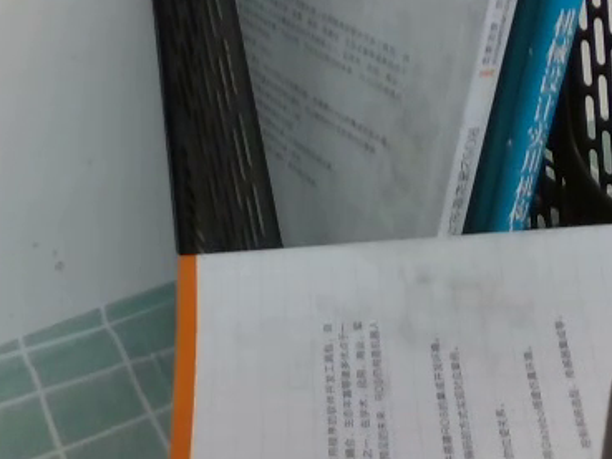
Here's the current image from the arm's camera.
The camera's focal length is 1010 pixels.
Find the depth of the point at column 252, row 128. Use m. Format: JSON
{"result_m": 0.446}
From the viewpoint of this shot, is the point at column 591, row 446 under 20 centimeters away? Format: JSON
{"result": false}
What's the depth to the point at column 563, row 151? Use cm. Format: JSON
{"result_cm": 63.2}
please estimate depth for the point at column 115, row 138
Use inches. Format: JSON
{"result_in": 22.9}
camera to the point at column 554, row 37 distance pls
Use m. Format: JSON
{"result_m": 0.354}
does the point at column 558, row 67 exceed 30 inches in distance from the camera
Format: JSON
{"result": false}
